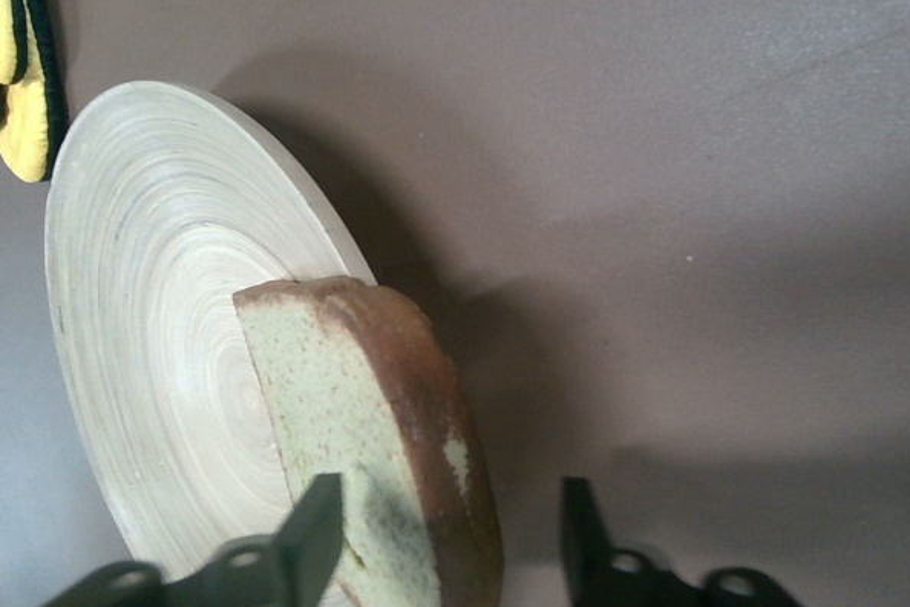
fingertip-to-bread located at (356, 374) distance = 4.9 cm
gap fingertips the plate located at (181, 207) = 19.9 cm
